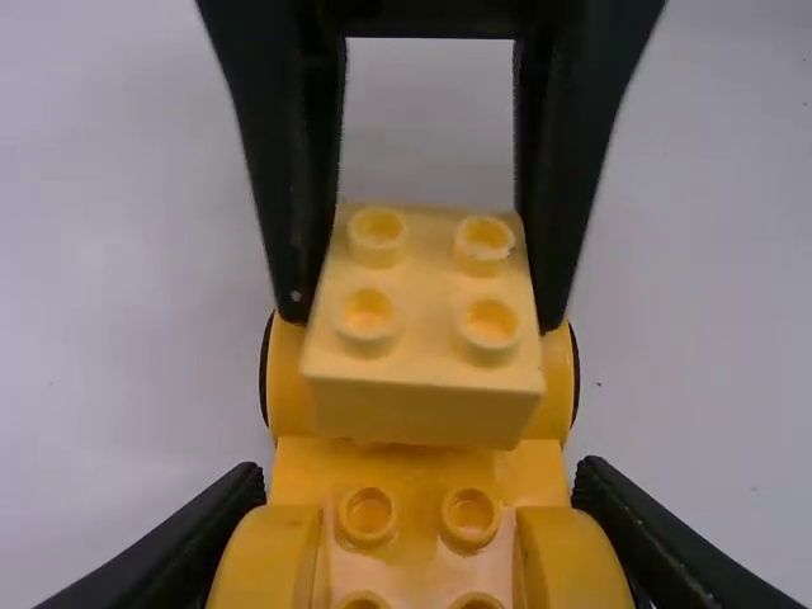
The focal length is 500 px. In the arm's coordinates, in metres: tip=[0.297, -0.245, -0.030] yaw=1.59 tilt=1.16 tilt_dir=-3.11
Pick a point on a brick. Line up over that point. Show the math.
Brick: at (426, 343)
Going straight down, the gripper lands at: (419, 489)
Error right in the image ≈ 0.002 m
Error up in the image ≈ 0.007 m
Image right, in the arm's axes = (cos(yaw), sin(yaw)) = (cos(1.59), sin(1.59)) = (-0.019, 1.000)
Image up, in the arm's axes = (-sin(yaw), cos(yaw)) = (-1.000, -0.019)
Move = error right · image right + error up · image up = 0.002 · (-0.019, 1.000) + 0.007 · (-1.000, -0.019) = (-0.007, 0.002) m
New position = tip + move = (0.297, -0.245) + (-0.007, 0.002) = (0.290, -0.243) m
Distance to move = √((-0.007)² + 0.002²) = 0.007 m
Lined up to begin with (within 0.02 m)? 0.007 < 0.02, so yes
